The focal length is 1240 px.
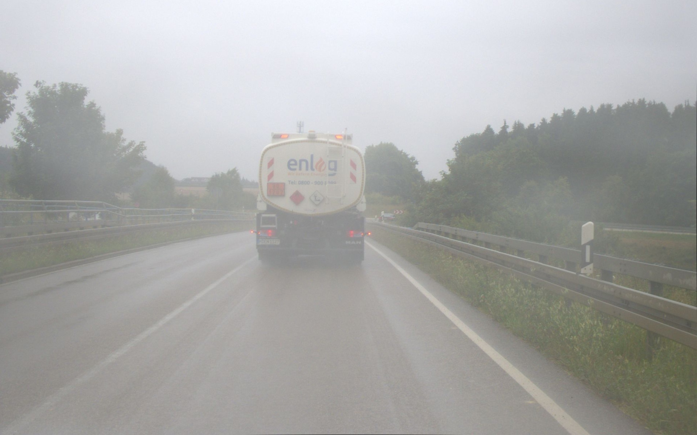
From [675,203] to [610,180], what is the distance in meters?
0.70

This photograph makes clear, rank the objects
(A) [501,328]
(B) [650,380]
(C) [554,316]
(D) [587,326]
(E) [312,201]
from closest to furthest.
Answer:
(B) [650,380], (D) [587,326], (C) [554,316], (A) [501,328], (E) [312,201]

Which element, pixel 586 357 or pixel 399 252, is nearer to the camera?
pixel 586 357

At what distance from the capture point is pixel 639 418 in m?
8.52

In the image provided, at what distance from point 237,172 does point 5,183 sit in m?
15.5

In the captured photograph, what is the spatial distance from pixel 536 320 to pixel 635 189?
6.56ft

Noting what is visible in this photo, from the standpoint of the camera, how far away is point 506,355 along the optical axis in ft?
39.6

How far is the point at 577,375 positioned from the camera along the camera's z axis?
422 inches

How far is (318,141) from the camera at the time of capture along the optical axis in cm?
2733

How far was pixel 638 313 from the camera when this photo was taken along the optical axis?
1318cm

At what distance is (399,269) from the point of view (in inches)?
1078

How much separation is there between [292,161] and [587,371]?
17246 millimetres

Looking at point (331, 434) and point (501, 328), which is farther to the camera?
point (501, 328)

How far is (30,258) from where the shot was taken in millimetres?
25399

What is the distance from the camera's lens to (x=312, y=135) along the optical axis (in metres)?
27.3

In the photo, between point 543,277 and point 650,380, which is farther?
point 543,277

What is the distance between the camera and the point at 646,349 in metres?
11.5

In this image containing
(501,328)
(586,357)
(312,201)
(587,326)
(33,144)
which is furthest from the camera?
(33,144)

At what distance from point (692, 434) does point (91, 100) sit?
56.0m

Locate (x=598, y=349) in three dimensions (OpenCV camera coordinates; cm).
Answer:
(210, 113, 1034)

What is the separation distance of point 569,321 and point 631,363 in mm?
3031

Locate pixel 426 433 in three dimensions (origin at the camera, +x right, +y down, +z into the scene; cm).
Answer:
(51, 141, 797)

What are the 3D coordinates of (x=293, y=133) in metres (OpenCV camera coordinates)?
(-1.16, -1.75, 27.42)
